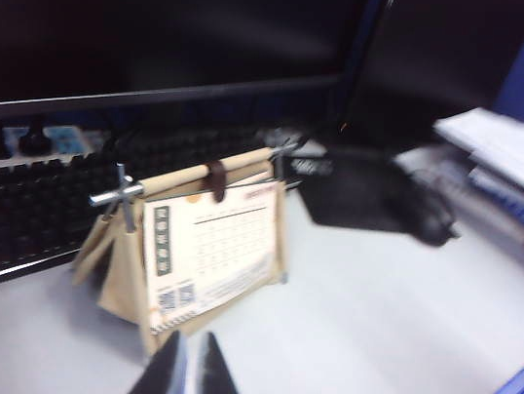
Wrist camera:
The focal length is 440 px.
The gap between the jaw tips and the calendar is about 0.318 metres.
